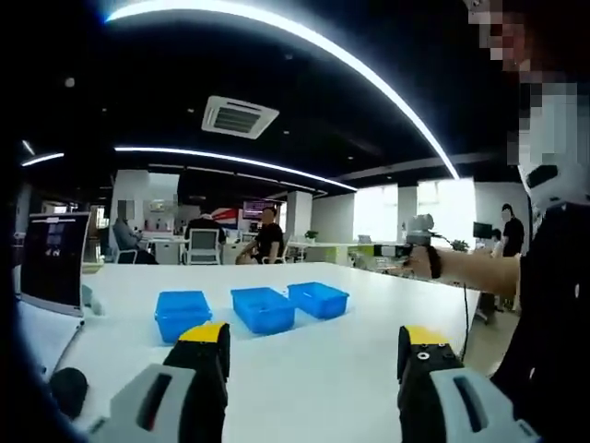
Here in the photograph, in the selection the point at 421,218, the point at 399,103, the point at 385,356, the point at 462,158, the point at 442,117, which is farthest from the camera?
the point at 462,158

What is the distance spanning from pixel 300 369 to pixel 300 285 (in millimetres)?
356

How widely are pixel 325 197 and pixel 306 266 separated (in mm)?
4451

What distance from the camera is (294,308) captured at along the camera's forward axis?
1.409ft

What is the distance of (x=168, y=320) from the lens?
0.27 metres

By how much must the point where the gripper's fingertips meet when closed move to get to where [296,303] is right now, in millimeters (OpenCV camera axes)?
(-35, 142, 434)

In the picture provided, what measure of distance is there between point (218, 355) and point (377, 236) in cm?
521.5

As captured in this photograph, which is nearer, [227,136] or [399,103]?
[399,103]

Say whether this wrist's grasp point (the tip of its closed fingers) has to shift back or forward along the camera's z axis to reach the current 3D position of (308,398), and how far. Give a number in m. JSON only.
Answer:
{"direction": "forward", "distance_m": 0.072}

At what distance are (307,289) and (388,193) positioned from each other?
5.00 m

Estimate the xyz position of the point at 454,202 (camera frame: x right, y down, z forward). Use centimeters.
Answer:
(346.1, -85.4, 361.4)

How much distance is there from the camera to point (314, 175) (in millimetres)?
4734

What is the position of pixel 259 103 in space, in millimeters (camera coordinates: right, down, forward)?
(-590, -1605, 1861)

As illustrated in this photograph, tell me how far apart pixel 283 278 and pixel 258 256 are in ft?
5.56

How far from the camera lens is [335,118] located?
92.98 inches

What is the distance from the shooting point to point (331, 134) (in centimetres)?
281.2

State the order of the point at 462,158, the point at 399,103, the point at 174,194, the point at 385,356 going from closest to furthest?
the point at 385,356 < the point at 399,103 < the point at 462,158 < the point at 174,194

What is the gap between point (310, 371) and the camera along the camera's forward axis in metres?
0.26

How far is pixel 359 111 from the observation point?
6.976 feet

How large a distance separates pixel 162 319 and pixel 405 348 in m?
0.38

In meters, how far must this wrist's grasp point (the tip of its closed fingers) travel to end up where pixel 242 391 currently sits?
0.19

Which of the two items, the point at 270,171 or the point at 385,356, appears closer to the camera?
the point at 385,356

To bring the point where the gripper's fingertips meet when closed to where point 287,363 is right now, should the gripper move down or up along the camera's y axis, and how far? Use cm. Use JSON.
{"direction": "down", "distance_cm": 15.9}

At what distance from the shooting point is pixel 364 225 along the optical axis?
16.741 feet

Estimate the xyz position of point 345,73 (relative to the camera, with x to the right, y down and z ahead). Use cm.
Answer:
(37.9, -172.8, 146.5)

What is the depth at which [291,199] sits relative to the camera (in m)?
5.29
